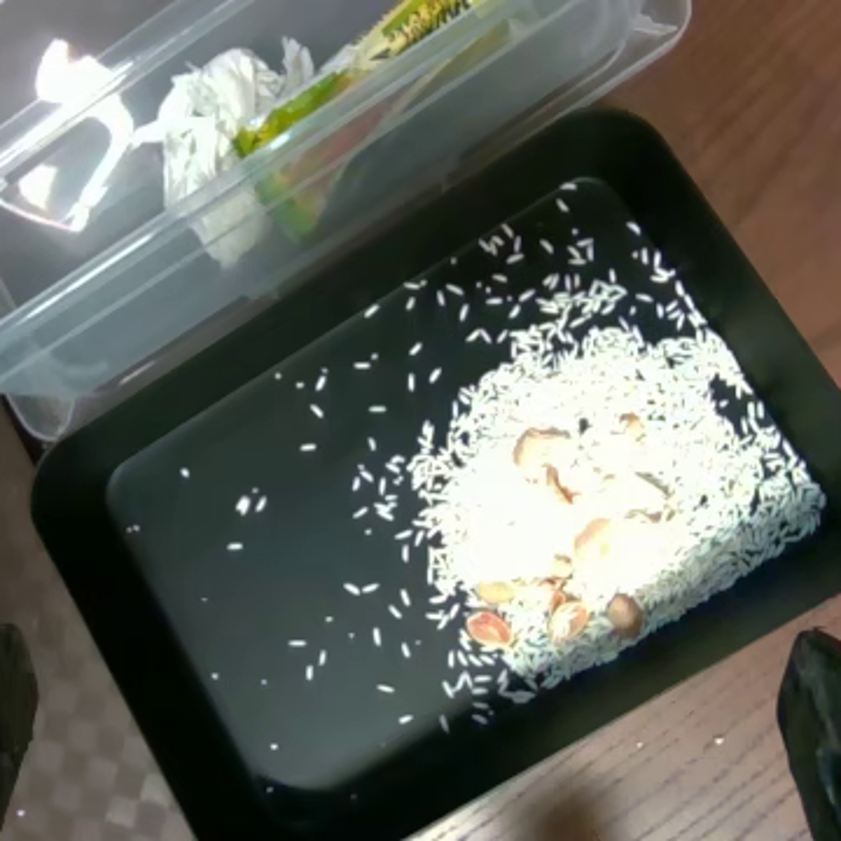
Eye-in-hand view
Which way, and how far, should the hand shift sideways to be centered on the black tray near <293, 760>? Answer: Left by 1.7 in
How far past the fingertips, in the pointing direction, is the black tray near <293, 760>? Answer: 5.7 in
